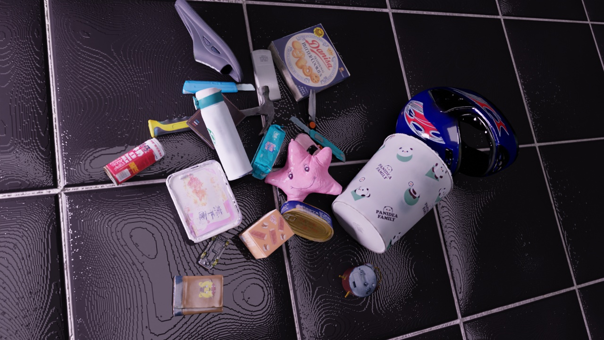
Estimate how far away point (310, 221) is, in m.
1.093
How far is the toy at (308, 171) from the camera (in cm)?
112.0
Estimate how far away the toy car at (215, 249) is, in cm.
104.2
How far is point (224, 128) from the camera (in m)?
1.010
